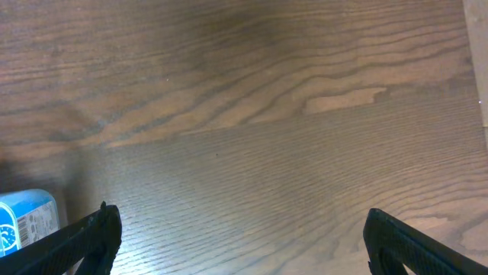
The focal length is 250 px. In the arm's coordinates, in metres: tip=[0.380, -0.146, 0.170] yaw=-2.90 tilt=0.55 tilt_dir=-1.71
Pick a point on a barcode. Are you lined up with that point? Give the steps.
Barcode: pixel (23, 221)
Going straight down, the gripper lands at: (205, 180)
Gap right in the picture ≈ -0.147 m
Gap up in the picture ≈ -0.027 m
Picture right, in the arm's axes = (cos(yaw), sin(yaw)) = (cos(-2.90), sin(-2.90)) = (-0.971, -0.239)
Picture up, in the arm's axes = (-sin(yaw), cos(yaw)) = (0.239, -0.971)
Move = gap right · picture right + gap up · picture up = -0.147 · (-0.971, -0.239) + (-0.027) · (0.239, -0.971) = (0.136, 0.061) m
New position = tip + move = (0.380, -0.146) + (0.136, 0.061) = (0.516, -0.085) m
Distance to move = √(0.136² + 0.061²) = 0.149 m
Lined up (within 0.02 m)? 0.149 ≥ 0.02, so no
